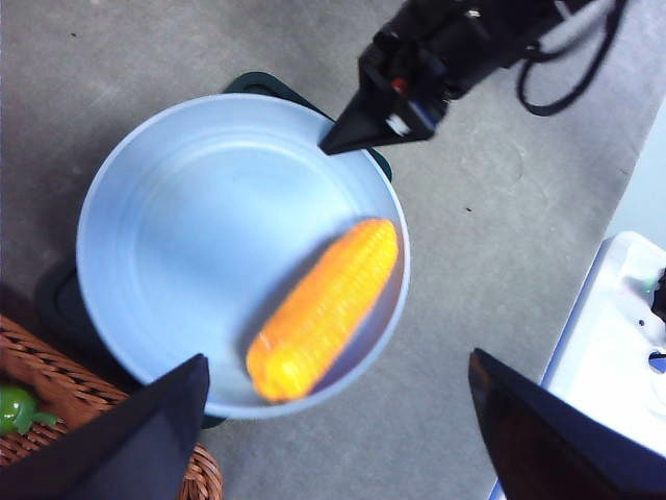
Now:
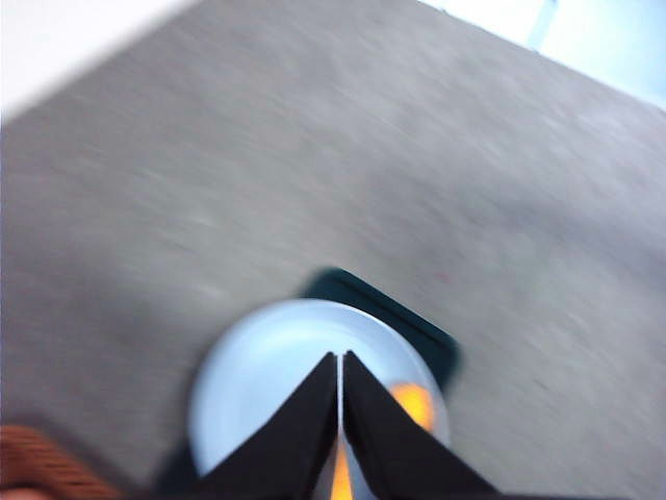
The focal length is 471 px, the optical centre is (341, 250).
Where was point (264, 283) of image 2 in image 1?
[175, 86]
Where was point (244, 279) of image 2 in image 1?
[149, 78]
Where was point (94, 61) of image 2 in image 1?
out of view
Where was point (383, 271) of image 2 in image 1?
[319, 84]
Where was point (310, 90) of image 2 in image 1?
out of view
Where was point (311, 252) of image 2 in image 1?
[234, 53]
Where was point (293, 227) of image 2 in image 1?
[213, 20]
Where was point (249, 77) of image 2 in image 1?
out of view
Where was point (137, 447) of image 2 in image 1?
[23, 256]
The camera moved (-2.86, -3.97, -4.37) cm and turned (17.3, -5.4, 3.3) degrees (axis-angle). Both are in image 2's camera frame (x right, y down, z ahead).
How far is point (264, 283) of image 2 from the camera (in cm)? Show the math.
Match in image 1: (175, 86)
Lens distortion: small
With the camera's turn undone = (175, 86) rotated by (-17.3, 5.4, -3.3) degrees = (226, 244)
Parallax in y = 244 − 283 = -39 px
Pixels from centre = 244 − 250 = -6 px
Depth = (focal length × move down − pixels from centre × move ahead) ÷ parallax = (471 × (-3.97) − (-6) × (-4.37)) ÷ (-39) = (-1869.87 − 26.22) ÷ (-39) = -1896.09 ÷ (-39) = 48.6 cm
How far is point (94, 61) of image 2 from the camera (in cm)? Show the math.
Match in image 1: out of view, so can't triangulate
Depth ≈ 65.4 cm
